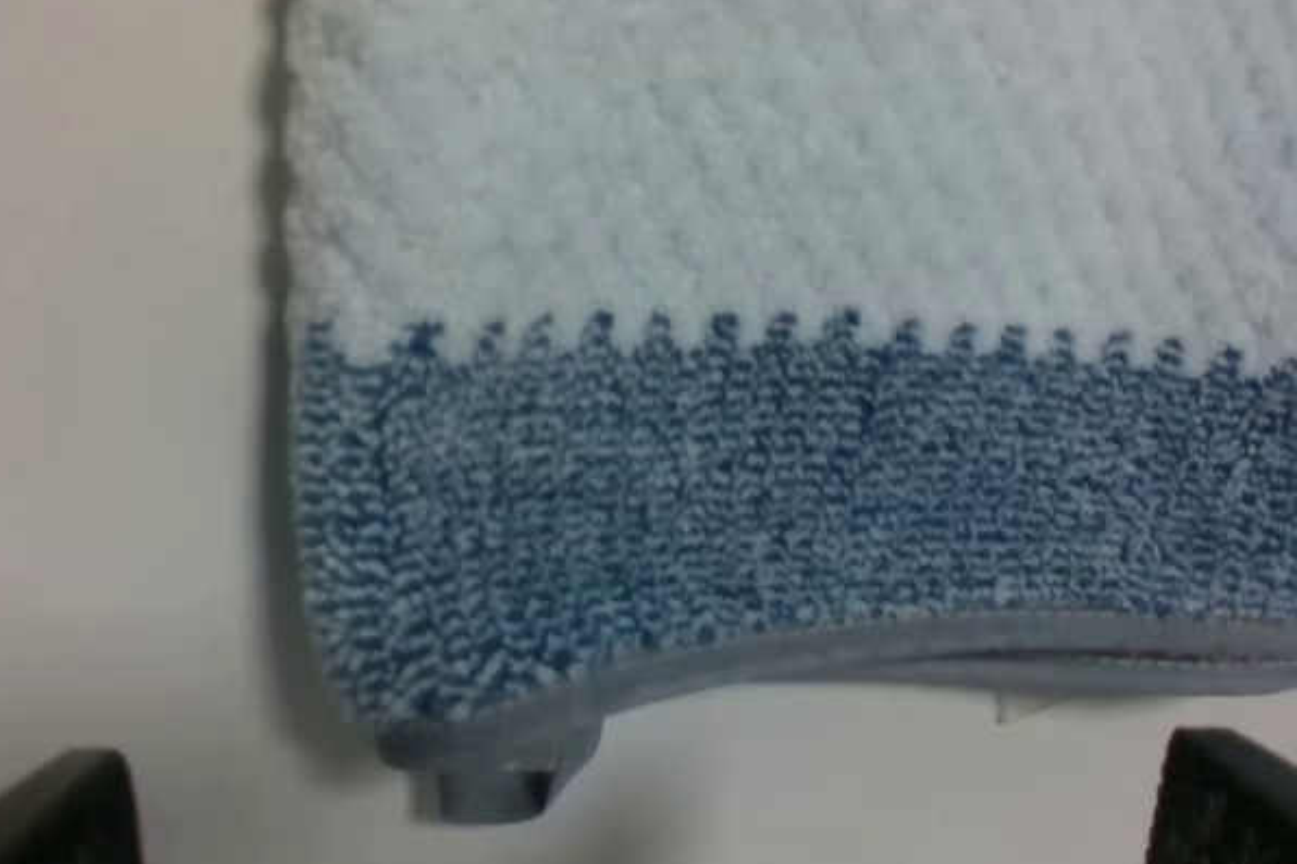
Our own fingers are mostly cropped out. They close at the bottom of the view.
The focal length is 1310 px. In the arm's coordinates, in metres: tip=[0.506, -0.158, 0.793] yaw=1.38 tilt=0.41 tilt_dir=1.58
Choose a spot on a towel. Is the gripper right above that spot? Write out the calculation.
Towel: at (762, 327)
Spot straight below the gripper: (511, 684)
Offset right in the picture ≈ 0.038 m
Offset up in the picture ≈ 0.037 m
Picture right, in the arm's axes = (cos(yaw), sin(yaw)) = (cos(1.38), sin(1.38)) = (0.190, 0.982)
Picture up, in the arm's axes = (-sin(yaw), cos(yaw)) = (-0.982, 0.190)
Move = offset right × picture right + offset up × picture up = 0.038 × (0.190, 0.982) + 0.037 × (-0.982, 0.190) = (-0.029, 0.044) m
New position = tip + move = (0.506, -0.158) + (-0.029, 0.044) = (0.477, -0.114) m
Distance to move = √((-0.029)² + 0.044²) = 0.053 m
Lined up (within 0.02 m)? 0.053 ≥ 0.02, so no
